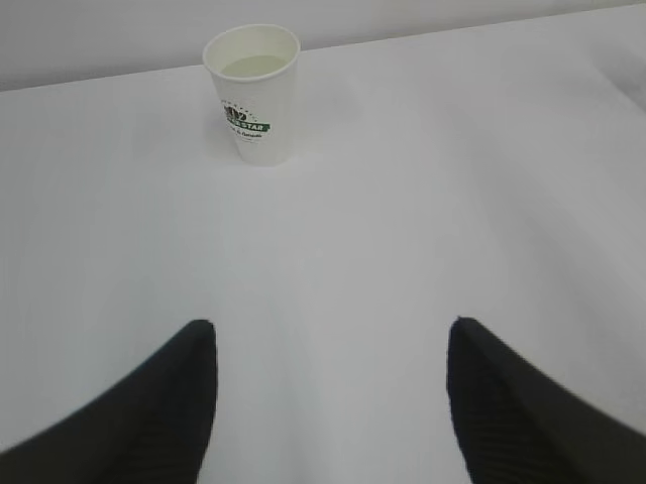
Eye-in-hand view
Input: Estimate how far from the lens the paper cup near <254, 92> is. Report lengths in mm. Roughly is fine. Write numbers in words.
Output: four hundred twenty-seven millimetres
Input: Estimate the true distance between the paper cup near <254, 92> and the surface at <107, 114>. Report lengths in mm. Roughly is fine. Write numbers in words.
Output: two hundred thirty-seven millimetres
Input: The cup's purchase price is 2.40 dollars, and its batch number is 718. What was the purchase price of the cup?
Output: 2.40 dollars
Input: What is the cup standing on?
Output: A plain white surface
Input: Please verify whether the lens is less than 280 millimetres from the surface at <401, 79>.
Output: no
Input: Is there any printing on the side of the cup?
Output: Yes, there is a printed logo on its side.
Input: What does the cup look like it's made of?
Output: It seems to be made of paper.
Input: What's the camera's distance to the surface at <368, 464>? Report lengths in mm. Roughly is fine. Write numbers in words.
Output: three hundred twenty-three millimetres
